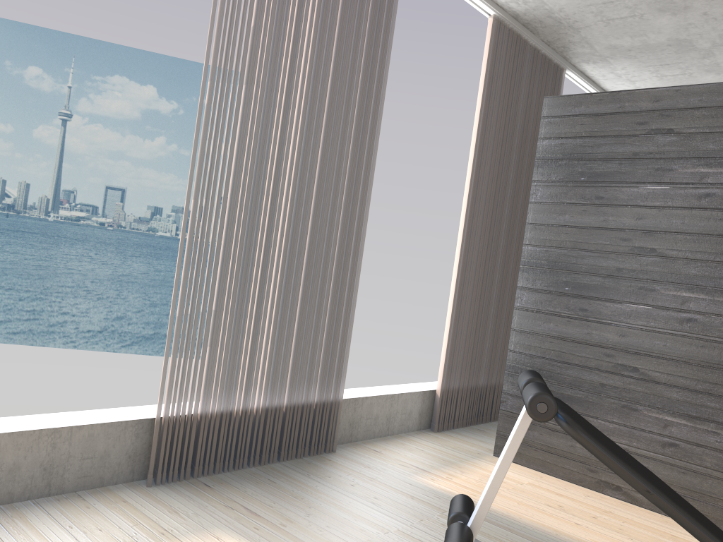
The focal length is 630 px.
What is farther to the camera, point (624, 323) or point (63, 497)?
point (624, 323)

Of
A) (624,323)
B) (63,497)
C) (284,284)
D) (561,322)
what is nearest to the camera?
(63,497)

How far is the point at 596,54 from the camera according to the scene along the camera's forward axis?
15.0 ft

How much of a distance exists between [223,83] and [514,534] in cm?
222

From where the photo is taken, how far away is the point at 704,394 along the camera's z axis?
9.84 ft

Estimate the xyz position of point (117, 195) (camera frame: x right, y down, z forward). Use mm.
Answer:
(-11735, -3651, 30120)

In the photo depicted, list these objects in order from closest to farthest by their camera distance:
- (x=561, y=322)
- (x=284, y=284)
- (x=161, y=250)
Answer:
(x=284, y=284)
(x=561, y=322)
(x=161, y=250)

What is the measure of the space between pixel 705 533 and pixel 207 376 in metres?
1.90

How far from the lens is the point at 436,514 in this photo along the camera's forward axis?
2.68m

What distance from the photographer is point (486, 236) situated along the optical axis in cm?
425

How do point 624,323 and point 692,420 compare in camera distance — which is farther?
point 624,323

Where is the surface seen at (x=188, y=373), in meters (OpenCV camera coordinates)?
(-0.73, 0.43, 2.63)

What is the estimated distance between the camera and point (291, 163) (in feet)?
9.56

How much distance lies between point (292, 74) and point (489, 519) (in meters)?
2.17

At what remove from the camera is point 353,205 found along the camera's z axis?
325cm

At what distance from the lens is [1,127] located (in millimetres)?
28475

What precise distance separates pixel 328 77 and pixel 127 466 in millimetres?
1962

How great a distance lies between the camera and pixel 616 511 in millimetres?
3037

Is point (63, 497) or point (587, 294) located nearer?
point (63, 497)

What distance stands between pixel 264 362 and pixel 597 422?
1.79 meters

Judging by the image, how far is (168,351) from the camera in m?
2.54

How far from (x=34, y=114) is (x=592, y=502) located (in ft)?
104

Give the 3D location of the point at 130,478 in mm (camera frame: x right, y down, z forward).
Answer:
(-947, 849, 2565)
